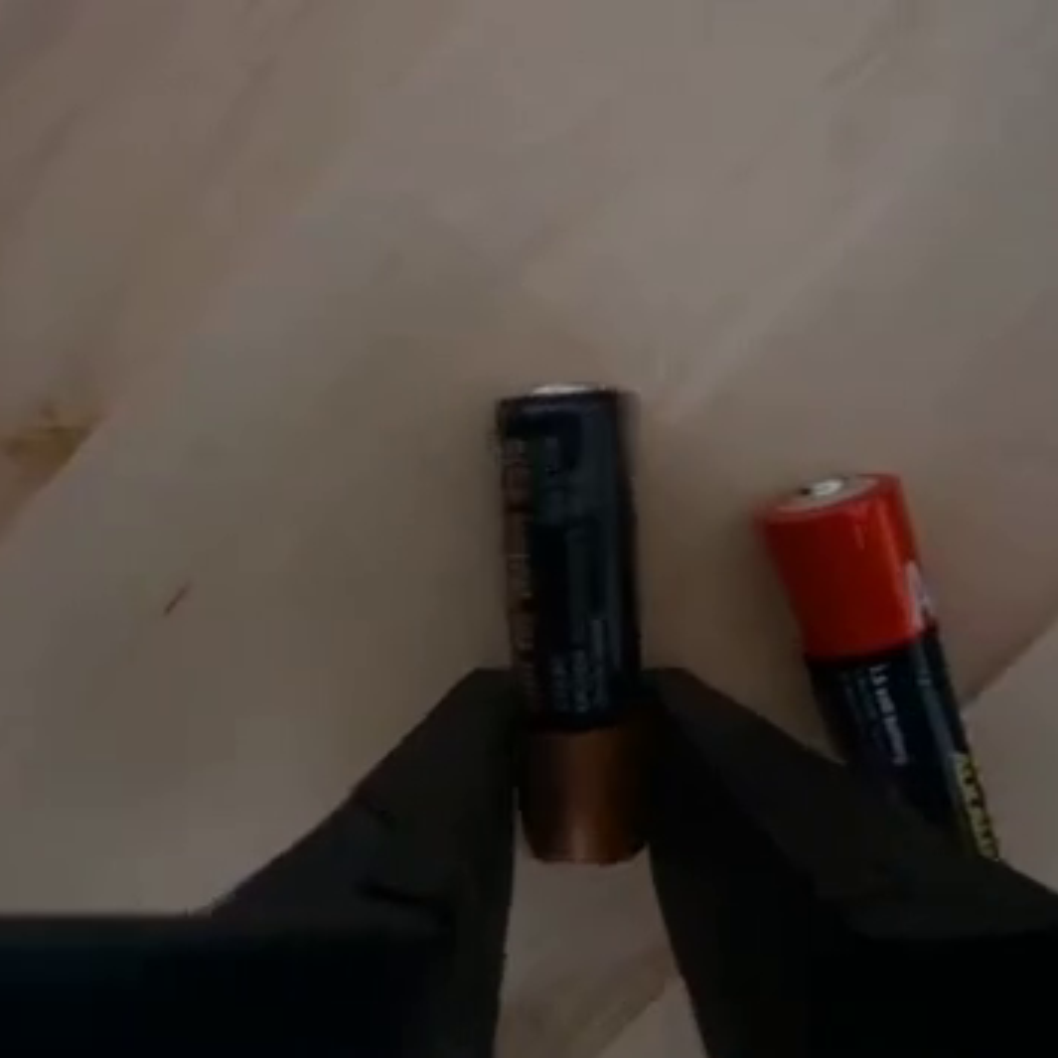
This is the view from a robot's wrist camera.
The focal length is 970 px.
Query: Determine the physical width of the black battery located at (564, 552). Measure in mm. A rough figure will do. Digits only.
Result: 13
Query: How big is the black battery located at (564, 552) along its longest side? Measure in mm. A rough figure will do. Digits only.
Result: 48
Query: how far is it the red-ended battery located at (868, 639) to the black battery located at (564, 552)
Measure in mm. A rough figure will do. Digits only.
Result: 32
